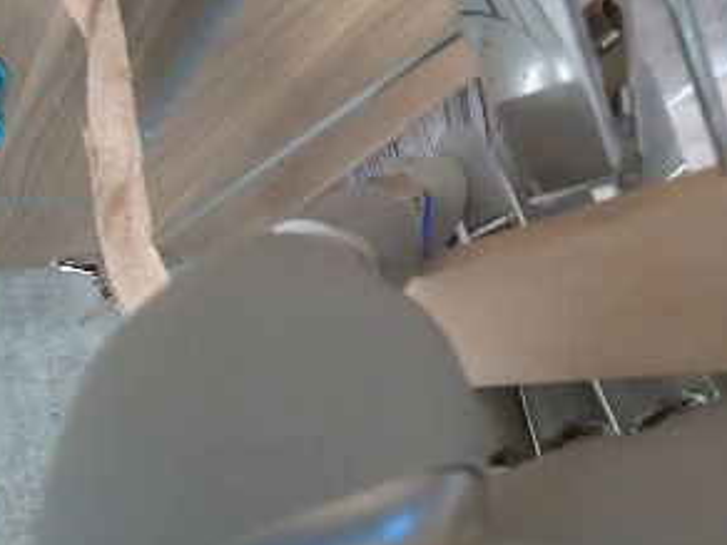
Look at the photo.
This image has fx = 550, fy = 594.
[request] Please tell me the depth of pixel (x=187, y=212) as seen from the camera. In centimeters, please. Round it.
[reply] ~78 cm
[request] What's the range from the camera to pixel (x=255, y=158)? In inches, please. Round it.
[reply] ~26 in
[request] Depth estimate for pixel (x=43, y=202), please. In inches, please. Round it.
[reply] ~27 in
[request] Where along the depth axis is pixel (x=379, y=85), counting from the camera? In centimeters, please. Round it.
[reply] ~55 cm
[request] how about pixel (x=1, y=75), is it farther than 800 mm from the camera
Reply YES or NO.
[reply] NO
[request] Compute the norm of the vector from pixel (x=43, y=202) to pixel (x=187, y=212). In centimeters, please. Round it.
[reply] ~15 cm
